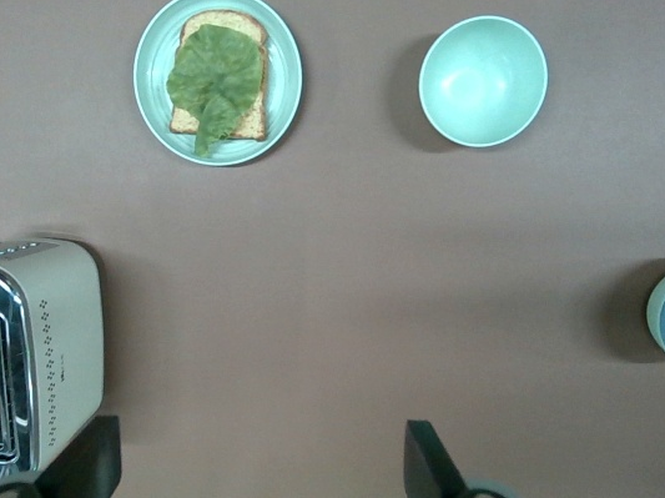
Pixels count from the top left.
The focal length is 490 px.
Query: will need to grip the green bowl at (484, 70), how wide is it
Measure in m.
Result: 0.135
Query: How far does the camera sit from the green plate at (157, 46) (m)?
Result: 0.572
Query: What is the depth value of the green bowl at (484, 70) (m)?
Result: 0.553
